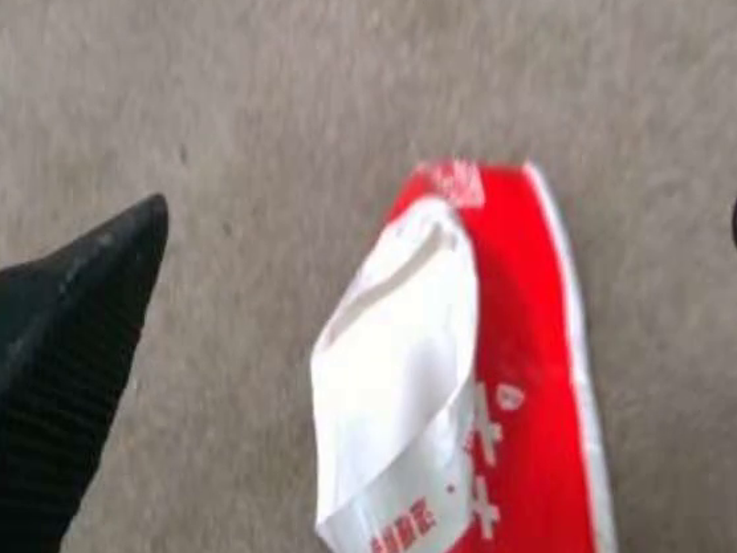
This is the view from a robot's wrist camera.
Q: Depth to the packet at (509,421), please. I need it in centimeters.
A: 21.2
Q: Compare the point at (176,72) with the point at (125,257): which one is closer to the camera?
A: point at (125,257)
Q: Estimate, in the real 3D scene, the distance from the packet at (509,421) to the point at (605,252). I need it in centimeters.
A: 7.2
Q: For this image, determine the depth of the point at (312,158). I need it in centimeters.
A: 27.9
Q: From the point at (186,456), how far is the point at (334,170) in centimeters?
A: 10.4
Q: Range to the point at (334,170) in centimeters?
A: 27.6
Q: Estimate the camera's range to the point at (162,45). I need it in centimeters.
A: 31.4
